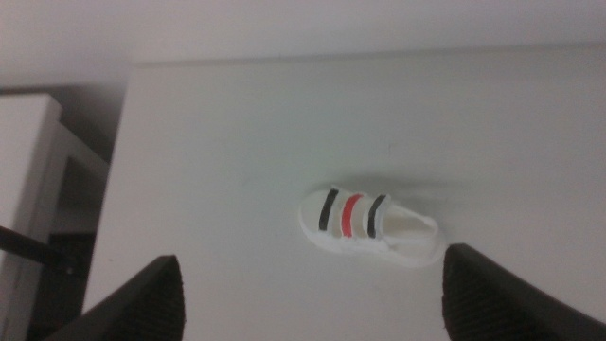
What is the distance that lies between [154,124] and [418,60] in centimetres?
30.8

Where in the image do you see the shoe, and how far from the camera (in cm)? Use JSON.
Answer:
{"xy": [369, 227], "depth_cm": 35.5}

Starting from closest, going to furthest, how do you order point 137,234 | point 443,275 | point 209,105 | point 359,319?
1. point 443,275
2. point 359,319
3. point 137,234
4. point 209,105

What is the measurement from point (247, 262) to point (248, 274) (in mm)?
11

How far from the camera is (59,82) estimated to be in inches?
20.99

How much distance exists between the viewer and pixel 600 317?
1.182 ft

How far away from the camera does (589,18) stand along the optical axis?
1.485 ft

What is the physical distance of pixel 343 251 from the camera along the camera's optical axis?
39.3 centimetres

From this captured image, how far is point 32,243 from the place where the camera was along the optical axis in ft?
1.334

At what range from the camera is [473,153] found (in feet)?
1.428

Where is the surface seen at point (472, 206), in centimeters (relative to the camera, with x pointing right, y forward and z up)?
(16.1, 41.0, -3.5)

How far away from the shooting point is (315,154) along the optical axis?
44.4 cm

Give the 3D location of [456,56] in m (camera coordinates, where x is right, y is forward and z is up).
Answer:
(0.178, 0.496, 0.132)

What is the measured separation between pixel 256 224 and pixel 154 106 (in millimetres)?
189

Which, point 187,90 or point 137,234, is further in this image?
point 187,90

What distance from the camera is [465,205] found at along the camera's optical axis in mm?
411

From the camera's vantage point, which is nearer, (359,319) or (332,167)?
(359,319)

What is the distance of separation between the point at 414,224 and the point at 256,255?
5.77 inches
